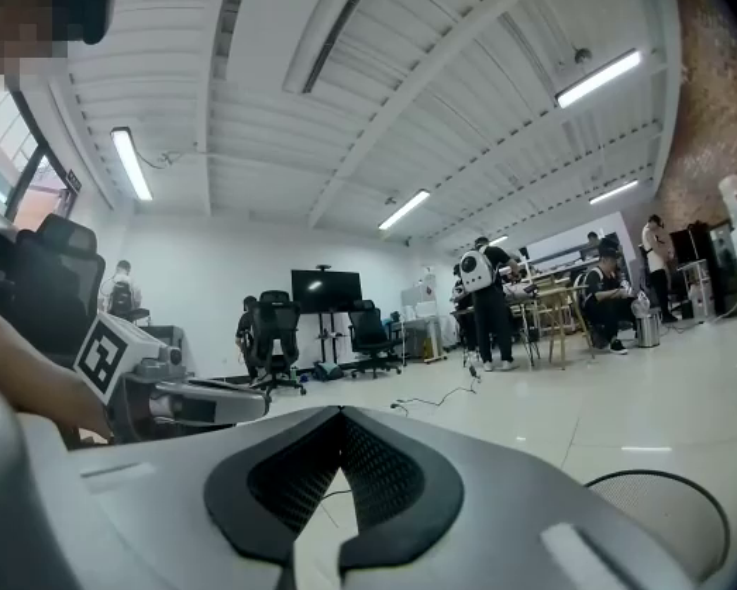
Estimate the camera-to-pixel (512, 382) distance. about 1.57 m
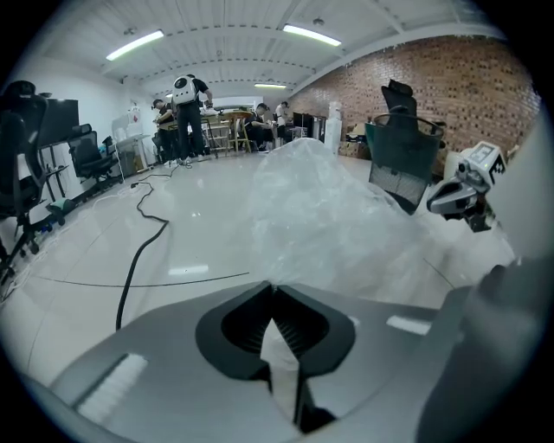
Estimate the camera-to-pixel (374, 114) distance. about 1.80 m
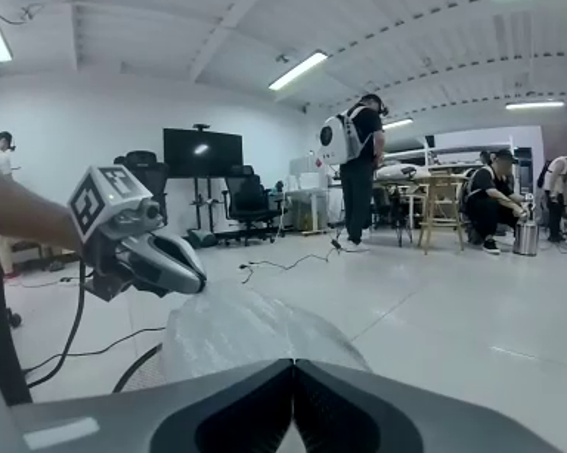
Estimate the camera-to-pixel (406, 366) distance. about 0.46 m
